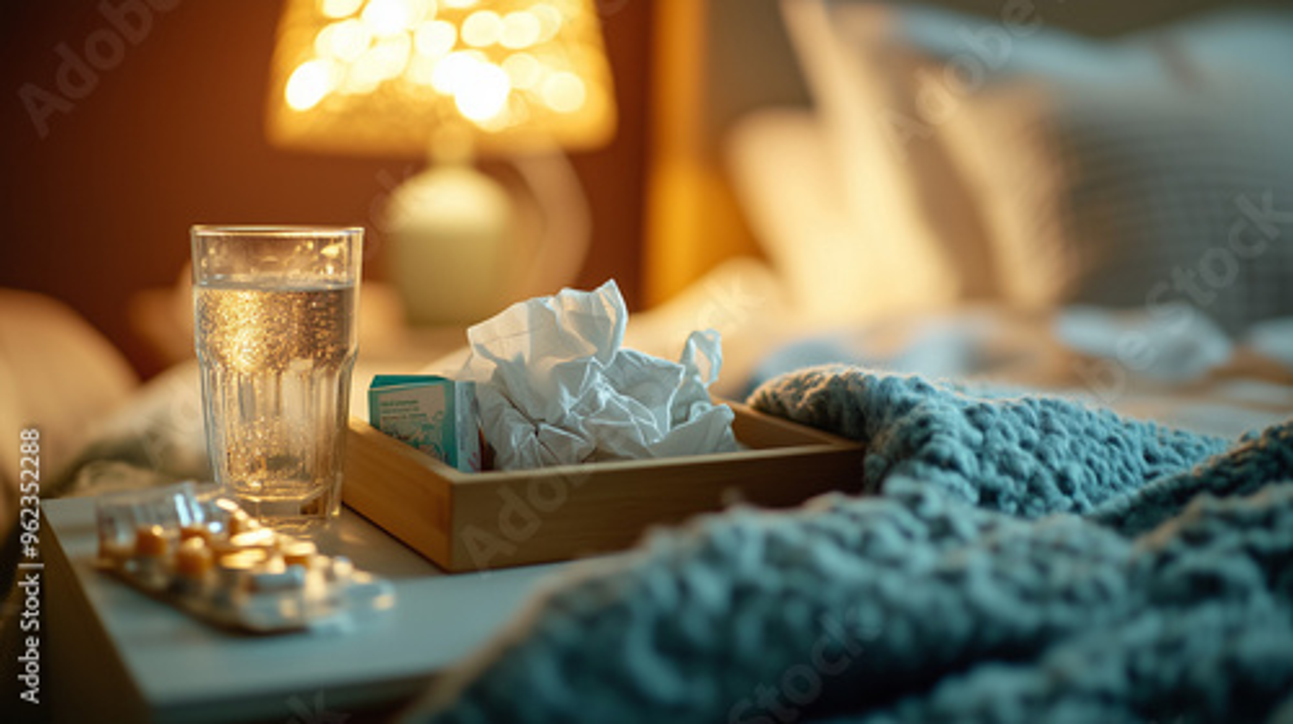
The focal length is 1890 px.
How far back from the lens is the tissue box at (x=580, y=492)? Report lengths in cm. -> 78.8 cm
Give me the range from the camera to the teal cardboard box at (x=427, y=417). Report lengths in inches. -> 32.6 in
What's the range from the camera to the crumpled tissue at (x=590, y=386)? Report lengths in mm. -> 849 mm
